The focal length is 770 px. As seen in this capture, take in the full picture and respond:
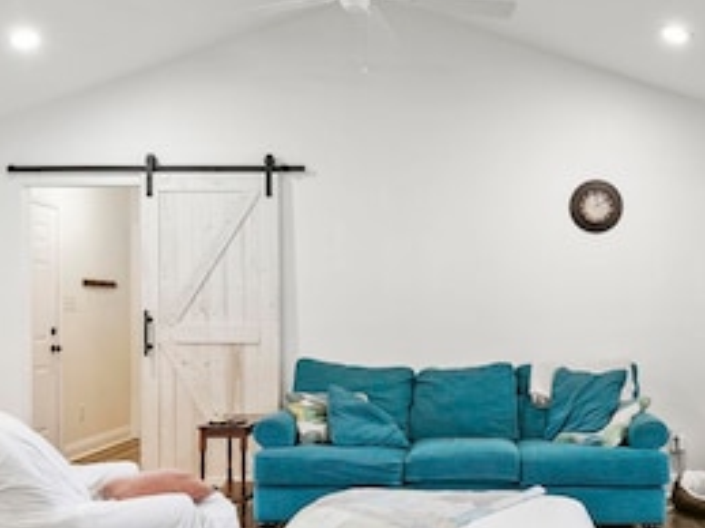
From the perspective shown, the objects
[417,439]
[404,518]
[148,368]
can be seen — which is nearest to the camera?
[404,518]

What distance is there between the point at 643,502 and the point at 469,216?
7.41 ft

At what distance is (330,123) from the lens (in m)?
5.52

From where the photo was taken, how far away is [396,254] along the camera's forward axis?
5.37 metres

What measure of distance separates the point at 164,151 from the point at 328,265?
1.39 meters

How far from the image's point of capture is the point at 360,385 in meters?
4.85

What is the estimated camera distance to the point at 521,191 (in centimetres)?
527

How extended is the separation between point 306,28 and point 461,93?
118cm

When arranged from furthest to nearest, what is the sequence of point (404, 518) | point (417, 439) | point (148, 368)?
point (148, 368) → point (417, 439) → point (404, 518)

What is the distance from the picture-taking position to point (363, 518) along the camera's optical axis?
294cm

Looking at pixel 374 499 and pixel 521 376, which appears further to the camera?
pixel 521 376

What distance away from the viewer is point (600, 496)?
12.9ft

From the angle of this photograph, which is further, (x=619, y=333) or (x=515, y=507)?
(x=619, y=333)

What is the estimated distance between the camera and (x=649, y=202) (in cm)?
512

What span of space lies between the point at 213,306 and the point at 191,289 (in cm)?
19

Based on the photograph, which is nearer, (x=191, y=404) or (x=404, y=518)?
(x=404, y=518)

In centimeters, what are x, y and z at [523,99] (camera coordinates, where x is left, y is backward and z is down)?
(-121, -530, -113)

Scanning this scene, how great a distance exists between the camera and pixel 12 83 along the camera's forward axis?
5360 mm

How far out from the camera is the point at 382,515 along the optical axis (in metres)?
2.97

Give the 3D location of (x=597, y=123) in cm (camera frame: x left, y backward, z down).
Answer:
(-171, -521, -96)

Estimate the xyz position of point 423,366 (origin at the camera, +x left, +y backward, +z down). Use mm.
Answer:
(-517, -5294, 715)

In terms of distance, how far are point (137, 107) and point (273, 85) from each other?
0.96 meters

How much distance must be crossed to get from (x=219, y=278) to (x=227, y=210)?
0.47m
